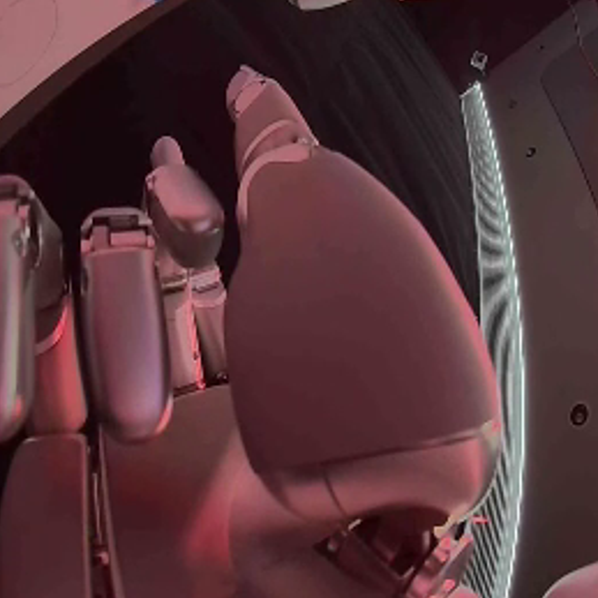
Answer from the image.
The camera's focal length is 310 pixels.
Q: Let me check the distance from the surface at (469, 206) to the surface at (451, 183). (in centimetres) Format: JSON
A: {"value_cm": 36}
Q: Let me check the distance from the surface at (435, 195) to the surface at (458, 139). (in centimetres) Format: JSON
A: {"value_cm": 100}
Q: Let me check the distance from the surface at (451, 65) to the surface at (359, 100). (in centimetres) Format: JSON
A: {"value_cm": 211}
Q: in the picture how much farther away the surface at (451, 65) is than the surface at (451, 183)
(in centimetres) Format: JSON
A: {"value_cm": 61}
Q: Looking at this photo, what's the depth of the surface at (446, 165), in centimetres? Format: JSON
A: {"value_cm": 180}
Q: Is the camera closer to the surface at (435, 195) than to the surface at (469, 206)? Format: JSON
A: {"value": true}
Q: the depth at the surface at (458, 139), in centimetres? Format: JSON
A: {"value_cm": 217}
